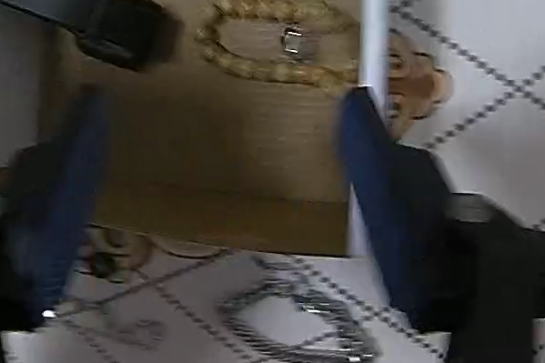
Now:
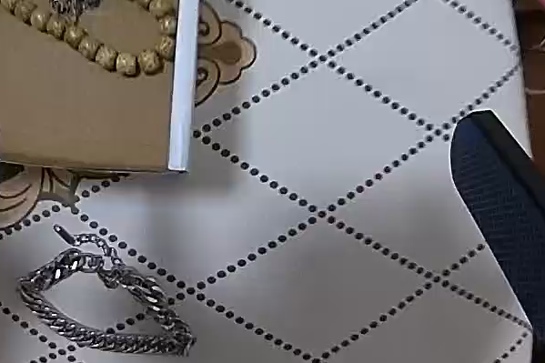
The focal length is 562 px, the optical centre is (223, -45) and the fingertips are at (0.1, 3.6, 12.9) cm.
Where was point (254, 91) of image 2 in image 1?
[447, 125]
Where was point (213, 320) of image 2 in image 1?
[394, 340]
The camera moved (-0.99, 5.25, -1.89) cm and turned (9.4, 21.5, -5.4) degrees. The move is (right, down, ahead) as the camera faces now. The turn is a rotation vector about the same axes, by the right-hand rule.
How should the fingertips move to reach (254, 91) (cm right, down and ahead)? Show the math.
Match in image 1: (447, 125)
Lens distortion: too large to triangulate
Estimated depth ≈ 23.2 cm
Right of the camera = (x − centre x) × depth / focal length = (254 − 223) × 23.2 / 562 = 1.3 cm
Down from the camera = (y − centre y) × depth / focal length = (91 − (-45)) × 23.2 / 562 = 5.6 cm
Offset = (right, down, depth) − fingertips = (1.3, 5.6, 23.2) − (0.1, 3.6, 12.9) = (1.2, 2.0, 10.3) cm
Between the fingers? no
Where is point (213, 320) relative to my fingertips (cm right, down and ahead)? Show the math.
Match in image 1: (394, 340)
Lens distortion: too large to triangulate
Estimated depth ≈ 19.4 cm
Right of the camera ≈ -0.4 cm
Down from the camera ≈ 14.9 cm
Offset = (right, down, depth) − fingertips = (-0.4, 14.9, 19.4) − (0.1, 3.6, 12.9) = (-0.5, 11.3, 6.5) cm
Between the fingers? no
